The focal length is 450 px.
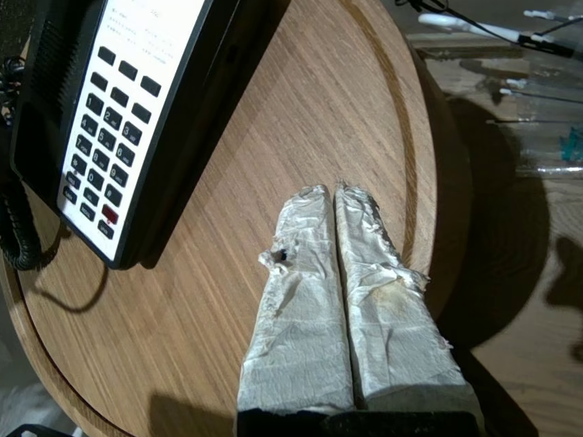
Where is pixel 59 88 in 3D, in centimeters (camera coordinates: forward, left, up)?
(31.0, 16.2, 9.1)

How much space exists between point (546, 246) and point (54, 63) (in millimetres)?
723

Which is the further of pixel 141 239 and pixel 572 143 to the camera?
pixel 572 143

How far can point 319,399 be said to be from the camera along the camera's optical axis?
0.226 ft

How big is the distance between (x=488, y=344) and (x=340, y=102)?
0.68 metres

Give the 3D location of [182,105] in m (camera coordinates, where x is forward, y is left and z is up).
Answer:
(0.266, 0.065, 0.067)

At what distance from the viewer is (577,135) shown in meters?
0.62

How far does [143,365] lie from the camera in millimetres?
338

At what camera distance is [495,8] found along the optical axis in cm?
55.3

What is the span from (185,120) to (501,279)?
664 mm

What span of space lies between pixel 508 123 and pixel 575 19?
22.4 centimetres

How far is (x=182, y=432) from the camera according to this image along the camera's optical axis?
12.71 inches

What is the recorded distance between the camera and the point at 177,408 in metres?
0.32

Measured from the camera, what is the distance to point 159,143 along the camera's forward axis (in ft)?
0.88

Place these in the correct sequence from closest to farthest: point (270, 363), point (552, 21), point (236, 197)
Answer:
point (270, 363)
point (236, 197)
point (552, 21)

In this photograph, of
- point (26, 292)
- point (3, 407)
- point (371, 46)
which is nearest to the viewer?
point (371, 46)

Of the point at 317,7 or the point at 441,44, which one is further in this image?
the point at 441,44

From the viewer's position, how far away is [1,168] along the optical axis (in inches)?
13.27

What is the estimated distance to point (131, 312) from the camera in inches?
13.48

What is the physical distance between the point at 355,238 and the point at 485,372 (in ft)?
2.70

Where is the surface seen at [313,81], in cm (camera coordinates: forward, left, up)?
(27.2, -1.3, 8.3)

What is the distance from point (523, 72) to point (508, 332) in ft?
1.42

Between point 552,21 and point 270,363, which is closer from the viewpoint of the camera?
point 270,363
